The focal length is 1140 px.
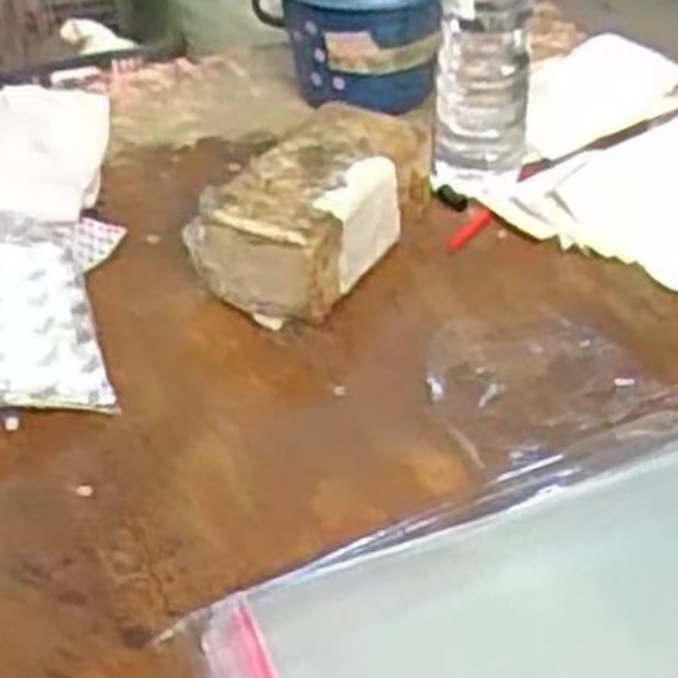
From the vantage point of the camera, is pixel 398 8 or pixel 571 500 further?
pixel 398 8

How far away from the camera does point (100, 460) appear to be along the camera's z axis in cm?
76.8

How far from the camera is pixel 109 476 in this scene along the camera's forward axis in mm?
751

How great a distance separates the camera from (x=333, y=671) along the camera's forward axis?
59.2 centimetres

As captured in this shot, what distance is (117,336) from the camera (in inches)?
34.85

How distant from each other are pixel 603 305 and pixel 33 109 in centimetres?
51.9

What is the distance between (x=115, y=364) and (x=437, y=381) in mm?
245

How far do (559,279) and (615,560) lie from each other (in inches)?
11.62

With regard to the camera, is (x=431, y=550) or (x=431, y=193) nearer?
(x=431, y=550)

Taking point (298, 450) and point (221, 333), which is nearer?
point (298, 450)

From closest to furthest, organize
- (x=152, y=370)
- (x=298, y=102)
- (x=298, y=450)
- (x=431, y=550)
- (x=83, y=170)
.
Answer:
(x=431, y=550), (x=298, y=450), (x=152, y=370), (x=83, y=170), (x=298, y=102)

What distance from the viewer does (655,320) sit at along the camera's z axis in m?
0.84

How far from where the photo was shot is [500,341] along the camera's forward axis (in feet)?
2.70

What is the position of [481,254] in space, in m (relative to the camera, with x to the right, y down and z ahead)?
(0.115, -0.068, 0.923)

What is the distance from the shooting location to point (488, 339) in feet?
2.71

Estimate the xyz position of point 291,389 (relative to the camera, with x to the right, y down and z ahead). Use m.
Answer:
(-0.033, 0.036, 0.801)

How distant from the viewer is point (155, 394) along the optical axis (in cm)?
82.0

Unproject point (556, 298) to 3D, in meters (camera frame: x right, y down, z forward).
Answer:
(0.164, -0.030, 0.859)

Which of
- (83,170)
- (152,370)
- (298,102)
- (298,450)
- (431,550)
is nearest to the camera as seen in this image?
(431,550)

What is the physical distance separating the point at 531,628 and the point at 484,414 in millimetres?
187

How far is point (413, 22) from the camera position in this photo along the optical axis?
3.337ft

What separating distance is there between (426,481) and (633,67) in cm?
53.1

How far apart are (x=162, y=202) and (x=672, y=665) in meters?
0.58
